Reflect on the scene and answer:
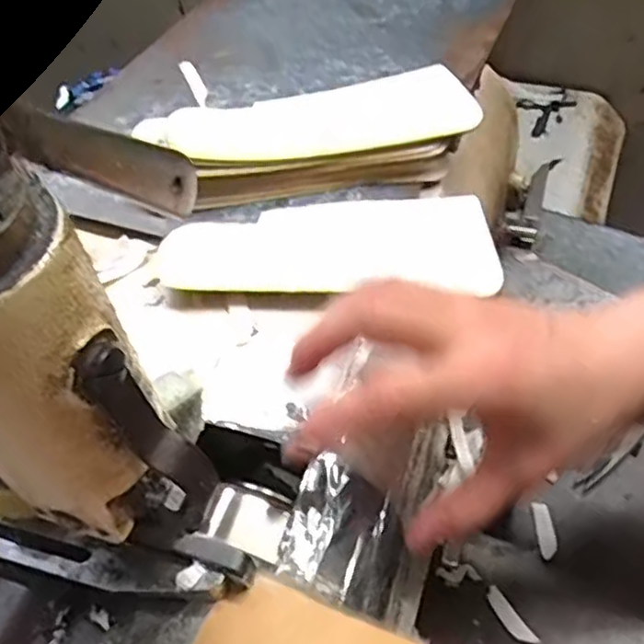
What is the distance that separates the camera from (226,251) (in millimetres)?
367

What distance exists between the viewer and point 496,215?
1.517ft

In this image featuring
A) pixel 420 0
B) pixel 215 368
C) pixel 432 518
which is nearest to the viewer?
pixel 432 518

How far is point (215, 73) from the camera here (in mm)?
492

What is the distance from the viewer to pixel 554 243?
1.774ft

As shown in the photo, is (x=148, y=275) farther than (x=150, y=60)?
No

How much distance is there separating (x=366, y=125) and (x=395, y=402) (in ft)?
0.653

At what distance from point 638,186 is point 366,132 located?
1.797ft

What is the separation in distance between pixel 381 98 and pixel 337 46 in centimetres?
12.5

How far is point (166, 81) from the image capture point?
0.490 meters

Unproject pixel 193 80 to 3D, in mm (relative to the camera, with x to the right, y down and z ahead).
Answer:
(-92, -172, 488)

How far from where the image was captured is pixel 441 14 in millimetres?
532

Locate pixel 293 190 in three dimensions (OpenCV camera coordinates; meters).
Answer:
(-0.016, -0.075, 0.391)

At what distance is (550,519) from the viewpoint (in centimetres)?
40.5

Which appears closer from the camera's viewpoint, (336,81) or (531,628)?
(531,628)

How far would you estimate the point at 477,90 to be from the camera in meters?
0.463

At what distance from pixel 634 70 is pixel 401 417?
589mm

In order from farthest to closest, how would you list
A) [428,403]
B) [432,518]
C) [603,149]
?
[603,149]
[432,518]
[428,403]

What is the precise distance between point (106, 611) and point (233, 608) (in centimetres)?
5.1

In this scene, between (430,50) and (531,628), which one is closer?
(531,628)

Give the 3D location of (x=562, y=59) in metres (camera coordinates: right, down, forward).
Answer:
(0.254, -0.277, 0.721)

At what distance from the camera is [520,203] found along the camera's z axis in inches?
19.67

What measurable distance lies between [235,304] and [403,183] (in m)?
0.122
